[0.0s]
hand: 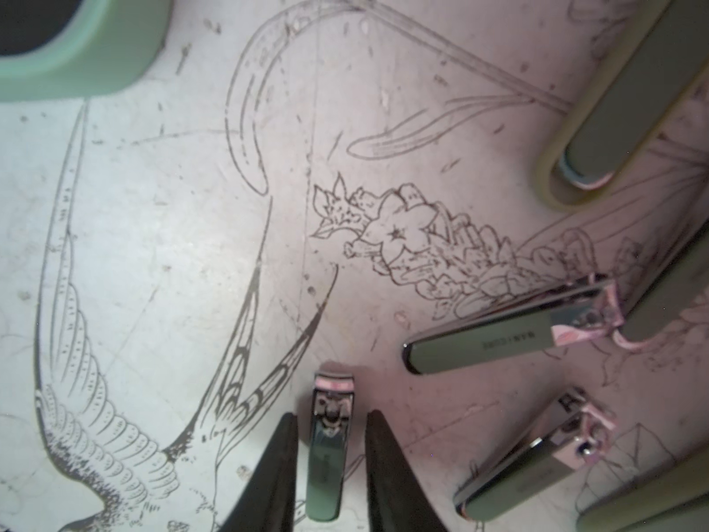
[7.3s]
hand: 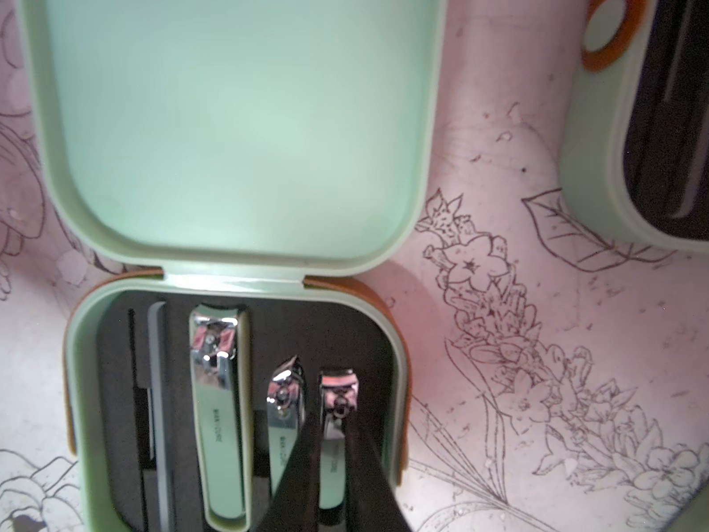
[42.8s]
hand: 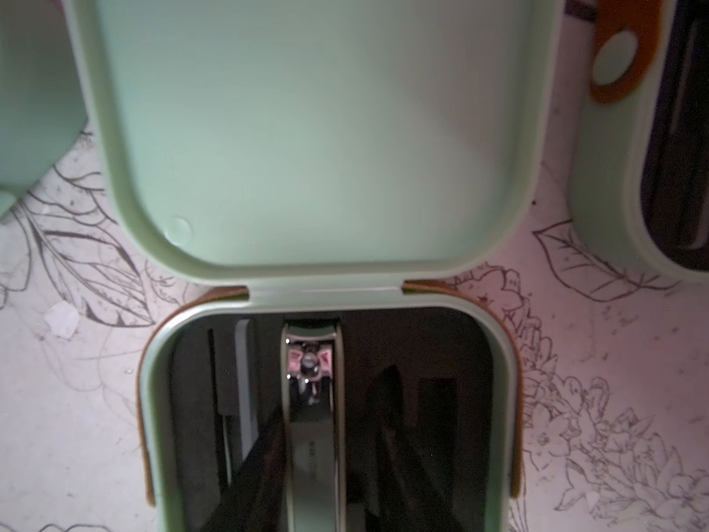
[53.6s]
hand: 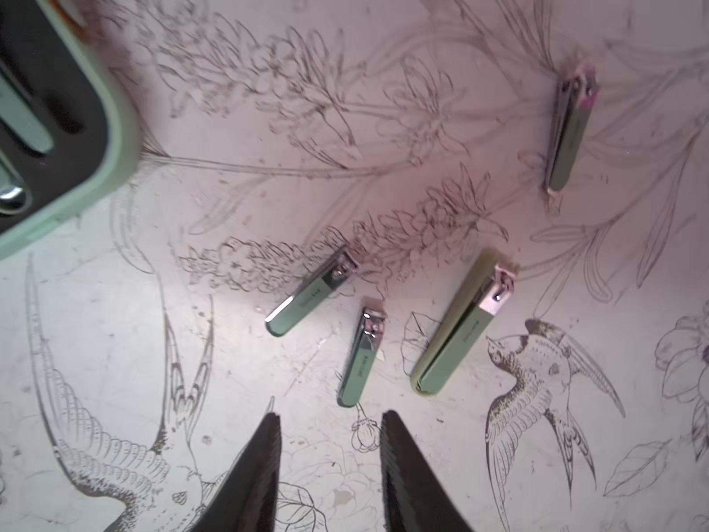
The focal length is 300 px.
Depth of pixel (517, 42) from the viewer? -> 152 millimeters
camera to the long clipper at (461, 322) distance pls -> 167 millimeters
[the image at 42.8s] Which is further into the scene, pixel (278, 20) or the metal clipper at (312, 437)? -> the metal clipper at (312, 437)
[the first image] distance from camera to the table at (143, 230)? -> 82 millimeters
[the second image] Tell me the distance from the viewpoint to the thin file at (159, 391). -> 98 millimeters
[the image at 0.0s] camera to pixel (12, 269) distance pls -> 83 millimeters
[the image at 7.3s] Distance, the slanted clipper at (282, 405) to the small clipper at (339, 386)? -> 20 millimeters
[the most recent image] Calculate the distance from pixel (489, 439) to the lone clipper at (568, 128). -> 176 millimeters
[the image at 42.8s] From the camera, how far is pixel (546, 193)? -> 102 millimeters
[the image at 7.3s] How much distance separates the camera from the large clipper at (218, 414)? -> 95 millimeters
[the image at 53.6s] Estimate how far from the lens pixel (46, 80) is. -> 103 millimeters
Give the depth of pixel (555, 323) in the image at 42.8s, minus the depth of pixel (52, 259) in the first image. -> 27 millimeters
